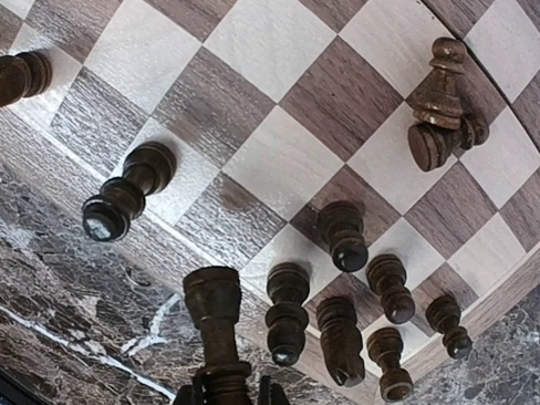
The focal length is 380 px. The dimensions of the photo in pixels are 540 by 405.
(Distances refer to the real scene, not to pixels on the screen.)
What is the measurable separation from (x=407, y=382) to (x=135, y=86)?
0.148m

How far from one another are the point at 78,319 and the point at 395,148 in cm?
18.7

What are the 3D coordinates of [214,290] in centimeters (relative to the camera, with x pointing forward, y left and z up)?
(9.8, 1.5, -2.3)

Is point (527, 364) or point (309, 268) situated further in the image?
point (527, 364)

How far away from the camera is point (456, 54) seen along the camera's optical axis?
10.0 centimetres

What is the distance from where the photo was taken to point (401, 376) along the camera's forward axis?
13.3 cm

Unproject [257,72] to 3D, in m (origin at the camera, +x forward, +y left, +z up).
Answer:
(0.115, 0.004, 0.041)

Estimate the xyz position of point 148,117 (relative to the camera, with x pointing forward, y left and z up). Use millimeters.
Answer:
(121, 41, 29)

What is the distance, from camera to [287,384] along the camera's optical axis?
0.681 feet

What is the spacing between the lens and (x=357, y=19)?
10.8 centimetres

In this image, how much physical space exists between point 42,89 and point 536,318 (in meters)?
0.282

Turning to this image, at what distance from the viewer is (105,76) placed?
0.115 meters

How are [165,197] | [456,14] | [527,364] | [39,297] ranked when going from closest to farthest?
1. [456,14]
2. [165,197]
3. [39,297]
4. [527,364]

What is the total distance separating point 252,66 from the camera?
0.376ft

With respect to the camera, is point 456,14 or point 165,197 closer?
point 456,14

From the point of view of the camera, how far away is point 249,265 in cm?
14.5

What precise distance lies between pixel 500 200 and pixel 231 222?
0.106 meters

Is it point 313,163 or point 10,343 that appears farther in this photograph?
point 10,343

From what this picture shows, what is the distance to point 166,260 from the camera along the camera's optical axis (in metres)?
0.145

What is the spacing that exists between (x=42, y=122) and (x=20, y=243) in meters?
0.087

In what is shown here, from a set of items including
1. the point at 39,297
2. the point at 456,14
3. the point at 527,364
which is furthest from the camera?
the point at 527,364

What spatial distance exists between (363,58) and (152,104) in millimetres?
71

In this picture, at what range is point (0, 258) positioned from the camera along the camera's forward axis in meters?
0.175
